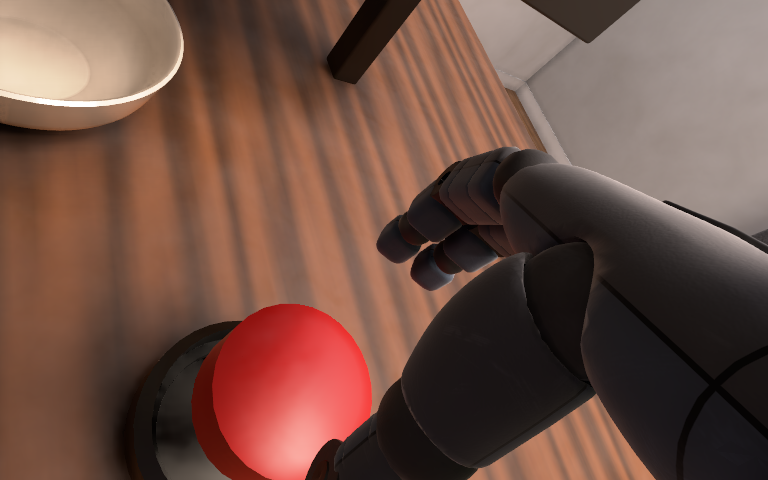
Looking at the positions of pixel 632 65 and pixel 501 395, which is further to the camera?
pixel 632 65

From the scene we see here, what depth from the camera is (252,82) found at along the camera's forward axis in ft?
1.232

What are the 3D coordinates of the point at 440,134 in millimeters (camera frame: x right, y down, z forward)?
(68, -127, 530)

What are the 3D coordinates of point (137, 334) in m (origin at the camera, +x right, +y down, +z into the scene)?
(-0.131, 0.050, 0.232)

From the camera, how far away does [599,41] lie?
2584 mm

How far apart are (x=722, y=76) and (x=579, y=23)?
2472mm

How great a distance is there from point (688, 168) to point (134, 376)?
8.808 feet

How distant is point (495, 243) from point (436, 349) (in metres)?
0.078

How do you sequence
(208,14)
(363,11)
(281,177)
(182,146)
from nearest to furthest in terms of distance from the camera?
1. (182,146)
2. (281,177)
3. (208,14)
4. (363,11)

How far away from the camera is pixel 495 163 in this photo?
12.2cm

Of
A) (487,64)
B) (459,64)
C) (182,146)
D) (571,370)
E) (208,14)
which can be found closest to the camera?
(571,370)

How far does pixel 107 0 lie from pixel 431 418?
34.2 cm

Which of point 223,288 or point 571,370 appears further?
point 223,288

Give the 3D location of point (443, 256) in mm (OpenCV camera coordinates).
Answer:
(24, 7, 173)

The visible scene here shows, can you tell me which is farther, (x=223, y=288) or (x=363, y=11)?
(x=363, y=11)

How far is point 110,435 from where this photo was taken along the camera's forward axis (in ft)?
0.674

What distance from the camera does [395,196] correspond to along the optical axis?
1.378ft

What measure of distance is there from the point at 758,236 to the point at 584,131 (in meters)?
1.105

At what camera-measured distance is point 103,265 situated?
0.238 m

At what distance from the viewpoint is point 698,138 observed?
2.225 metres

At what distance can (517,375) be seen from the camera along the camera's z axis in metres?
0.069

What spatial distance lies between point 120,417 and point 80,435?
0.017 meters

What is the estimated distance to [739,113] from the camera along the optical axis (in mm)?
2102
